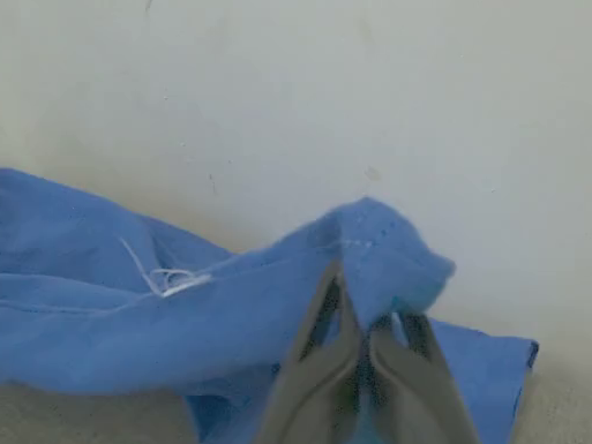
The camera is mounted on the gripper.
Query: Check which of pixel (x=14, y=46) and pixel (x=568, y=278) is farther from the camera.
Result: pixel (x=14, y=46)
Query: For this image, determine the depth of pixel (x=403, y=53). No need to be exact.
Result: 29cm
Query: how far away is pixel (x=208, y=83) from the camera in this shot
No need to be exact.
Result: 37cm
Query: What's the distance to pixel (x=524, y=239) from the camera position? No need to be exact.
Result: 32cm
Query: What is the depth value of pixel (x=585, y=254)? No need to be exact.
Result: 31cm
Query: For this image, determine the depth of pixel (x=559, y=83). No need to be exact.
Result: 26cm
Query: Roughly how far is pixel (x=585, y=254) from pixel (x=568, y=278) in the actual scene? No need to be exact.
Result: 2cm
